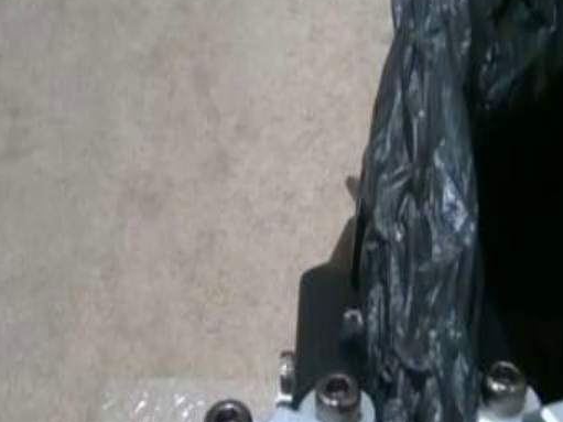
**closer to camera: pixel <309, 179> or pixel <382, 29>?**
pixel <309, 179>

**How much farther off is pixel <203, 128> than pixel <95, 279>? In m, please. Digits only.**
0.08

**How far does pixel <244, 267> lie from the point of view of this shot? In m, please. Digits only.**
0.49

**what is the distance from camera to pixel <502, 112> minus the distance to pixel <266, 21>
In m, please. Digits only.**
-0.52

